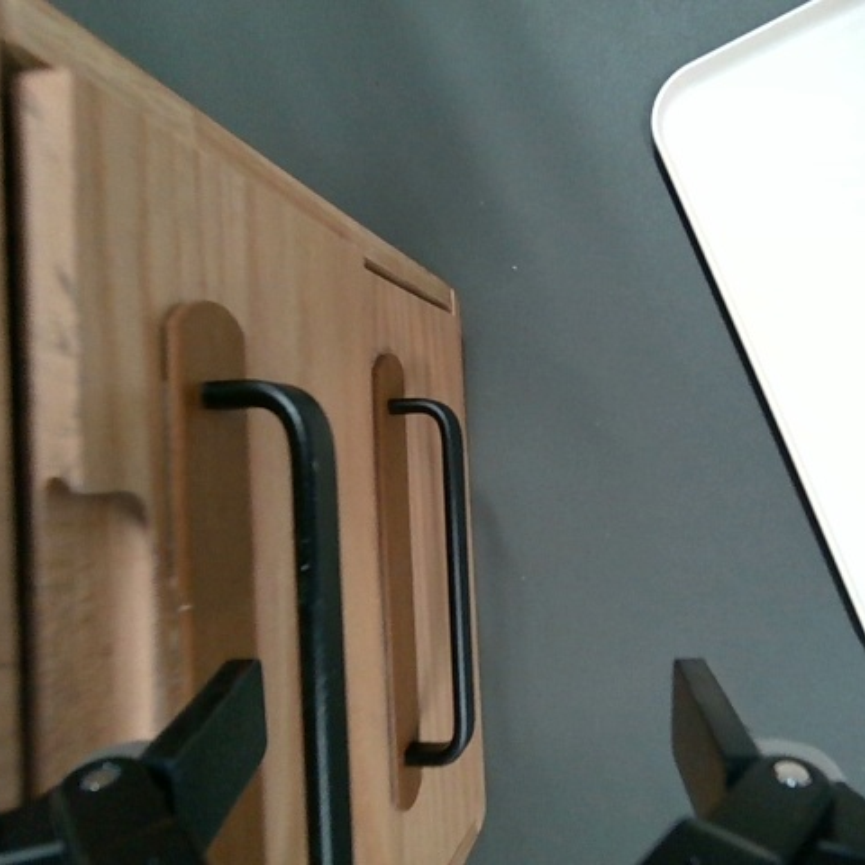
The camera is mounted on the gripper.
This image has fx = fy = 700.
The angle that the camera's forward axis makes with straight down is 20°.
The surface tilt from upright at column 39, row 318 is 77°.
